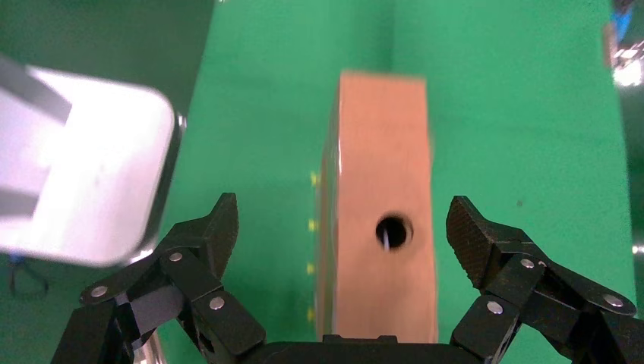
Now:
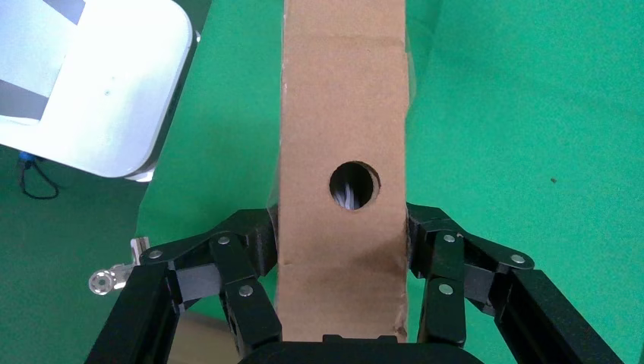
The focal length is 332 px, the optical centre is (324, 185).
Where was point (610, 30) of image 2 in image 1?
[535, 72]
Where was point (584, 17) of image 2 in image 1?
[512, 64]
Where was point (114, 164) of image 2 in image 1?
[108, 248]
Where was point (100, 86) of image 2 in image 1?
[90, 176]
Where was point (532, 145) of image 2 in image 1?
[495, 175]
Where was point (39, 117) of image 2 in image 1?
[30, 218]
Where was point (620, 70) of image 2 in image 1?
[552, 102]
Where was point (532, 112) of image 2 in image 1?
[488, 147]
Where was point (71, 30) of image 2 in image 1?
[59, 130]
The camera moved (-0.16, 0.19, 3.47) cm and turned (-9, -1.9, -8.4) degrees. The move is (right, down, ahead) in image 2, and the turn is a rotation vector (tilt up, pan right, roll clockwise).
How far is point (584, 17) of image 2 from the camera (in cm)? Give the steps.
In image 1: (512, 64)
Lens distortion: small
With the camera's turn undone = (512, 64) rotated by (9, 1.9, 8.4) degrees = (562, 31)
Shift in x = 562 - 584 = -22 px
Pixels from centre = 562 - 324 = 238 px
Depth = (focal length * move right - pixels from centre * move ahead) / shift = (332 * (-0.16) - 238 * 3.47) / (-22) = (-53.12 - 825.86) / (-22) = -878.98 / (-22) = 40.0 cm
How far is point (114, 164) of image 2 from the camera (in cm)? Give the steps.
In image 1: (108, 248)
Lens distortion: small
With the camera's turn undone = (108, 248) rotated by (9, 1.9, 8.4) degrees = (122, 164)
Shift in x = 122 - 114 = 8 px, too small to triangulate
Depth by eye ≈ 84.1 cm
